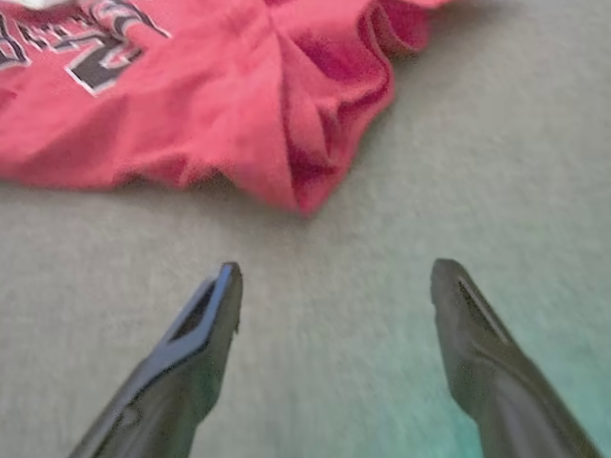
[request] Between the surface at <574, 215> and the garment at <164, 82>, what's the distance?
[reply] About 16cm
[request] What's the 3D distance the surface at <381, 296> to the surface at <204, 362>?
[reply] About 7cm
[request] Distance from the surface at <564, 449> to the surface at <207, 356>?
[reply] About 6cm
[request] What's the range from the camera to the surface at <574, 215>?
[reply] About 15cm
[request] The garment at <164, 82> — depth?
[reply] About 19cm
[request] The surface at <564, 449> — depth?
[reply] About 6cm
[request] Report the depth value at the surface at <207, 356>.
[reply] About 8cm
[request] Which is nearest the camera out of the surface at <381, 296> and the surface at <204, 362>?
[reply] The surface at <204, 362>
